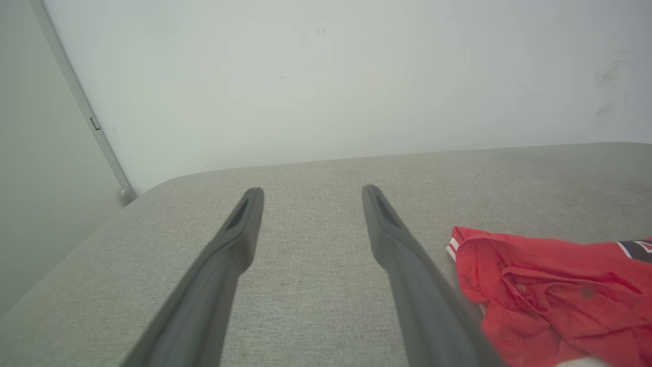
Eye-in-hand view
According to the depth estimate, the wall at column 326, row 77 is 62.9 centimeters from the camera.
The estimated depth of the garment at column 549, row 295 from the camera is 17.3 centimeters.
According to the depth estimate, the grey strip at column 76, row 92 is 64.5 centimeters from the camera.
